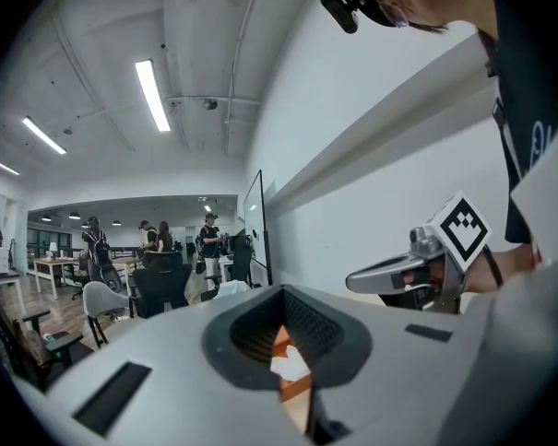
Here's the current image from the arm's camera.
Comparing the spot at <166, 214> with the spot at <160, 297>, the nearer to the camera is the spot at <160, 297>.
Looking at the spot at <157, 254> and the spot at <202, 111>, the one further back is the spot at <202, 111>.
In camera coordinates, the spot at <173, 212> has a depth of 461cm.
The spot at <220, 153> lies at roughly 302cm from the camera.
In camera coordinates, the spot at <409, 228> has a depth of 42cm.
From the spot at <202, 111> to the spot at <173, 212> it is 424cm.
